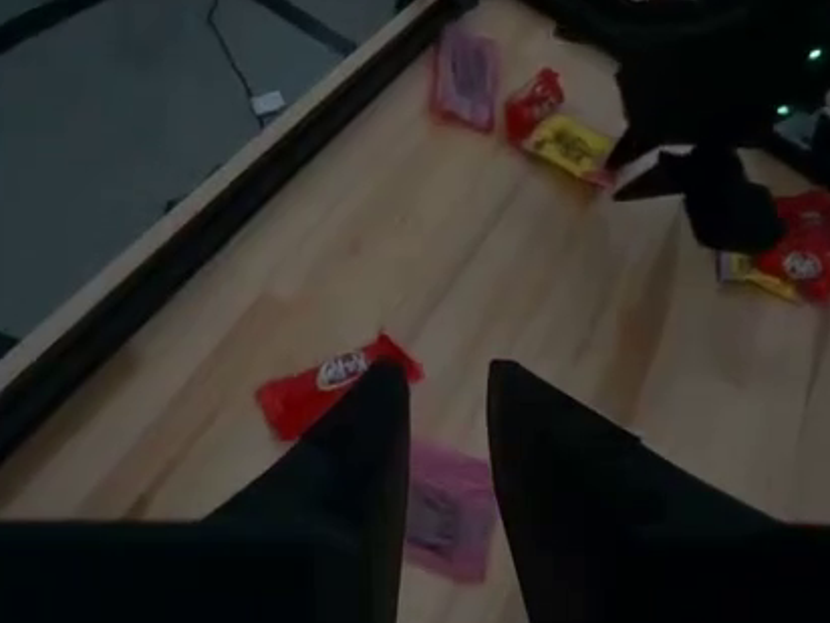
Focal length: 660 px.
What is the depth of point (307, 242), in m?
0.424
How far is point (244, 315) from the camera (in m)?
0.386
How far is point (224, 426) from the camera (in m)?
0.349
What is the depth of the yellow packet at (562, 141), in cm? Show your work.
Physical size ~ 6.2 cm
Edge pixels: (535, 127), (603, 163)
Size in pixels = sqrt((603 - 535)**2 + (163 - 127)**2) = 77 px
Distance from the camera = focal length * physical size / size in pixels = 660 * 6.2 / 77 = 53.1 cm
